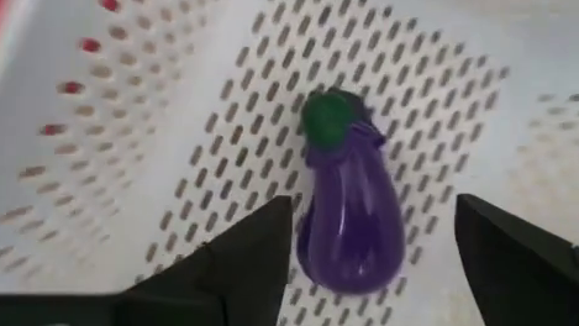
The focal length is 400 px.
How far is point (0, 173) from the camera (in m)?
0.101
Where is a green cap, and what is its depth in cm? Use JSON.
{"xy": [327, 111], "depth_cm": 13.4}
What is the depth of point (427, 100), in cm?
15.1
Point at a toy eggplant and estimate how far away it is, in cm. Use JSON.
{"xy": [349, 243], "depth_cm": 12.5}
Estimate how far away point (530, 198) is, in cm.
15.8
